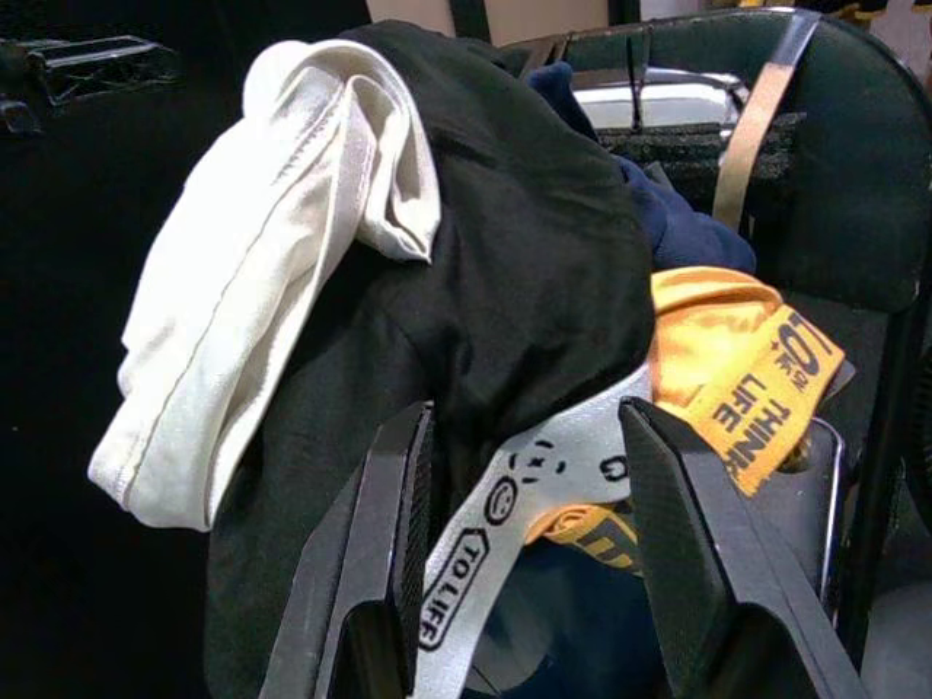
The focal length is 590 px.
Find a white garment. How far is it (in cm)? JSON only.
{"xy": [248, 319], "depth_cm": 16.1}
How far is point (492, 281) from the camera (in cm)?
18.0
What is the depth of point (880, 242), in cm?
36.7
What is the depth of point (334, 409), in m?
0.163
